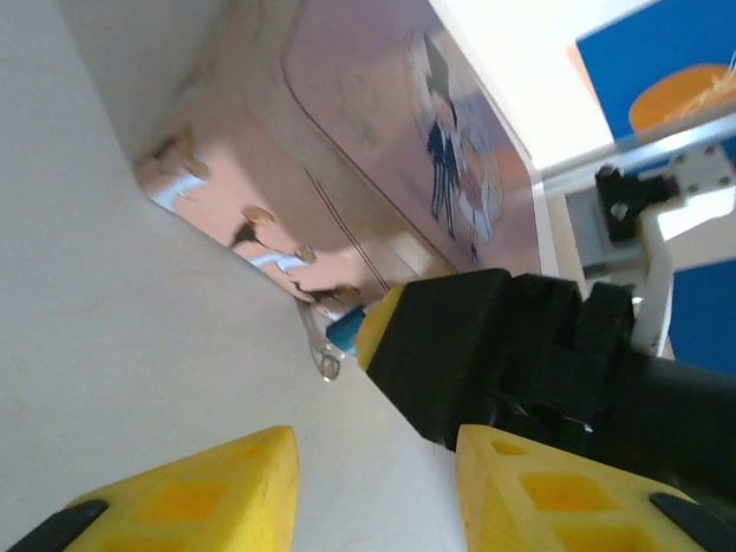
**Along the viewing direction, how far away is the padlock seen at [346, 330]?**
About 23.4 centimeters

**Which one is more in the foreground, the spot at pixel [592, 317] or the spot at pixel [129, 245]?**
The spot at pixel [592, 317]

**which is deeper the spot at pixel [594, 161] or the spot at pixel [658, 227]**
The spot at pixel [594, 161]

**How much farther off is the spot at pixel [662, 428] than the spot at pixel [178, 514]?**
About 5.9 centimeters

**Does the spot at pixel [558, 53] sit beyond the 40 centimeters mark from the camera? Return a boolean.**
True

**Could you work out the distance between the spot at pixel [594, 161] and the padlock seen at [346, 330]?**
About 75.2 centimeters

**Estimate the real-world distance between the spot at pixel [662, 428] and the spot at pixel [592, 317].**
About 3.4 centimeters

